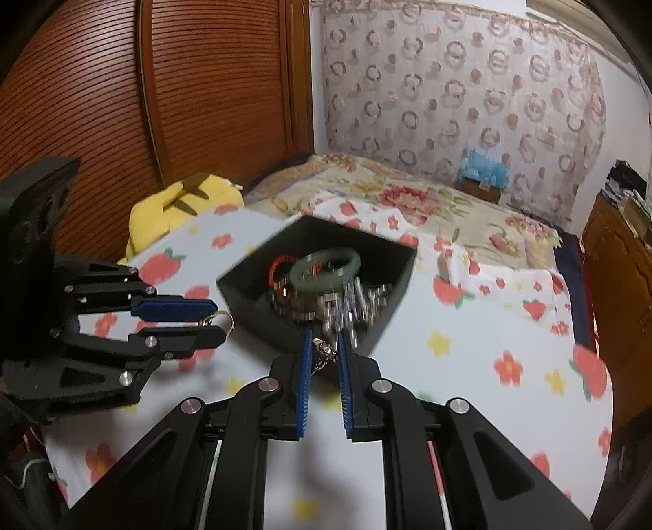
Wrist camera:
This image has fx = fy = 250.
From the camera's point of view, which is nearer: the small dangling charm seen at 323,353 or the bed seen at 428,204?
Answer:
small dangling charm
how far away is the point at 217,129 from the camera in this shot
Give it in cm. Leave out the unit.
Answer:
82.4
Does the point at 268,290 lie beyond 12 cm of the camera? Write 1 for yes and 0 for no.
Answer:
1
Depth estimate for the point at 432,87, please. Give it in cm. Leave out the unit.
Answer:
132.1
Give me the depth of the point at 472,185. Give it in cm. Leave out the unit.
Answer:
141.6
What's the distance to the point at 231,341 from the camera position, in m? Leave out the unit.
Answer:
0.218
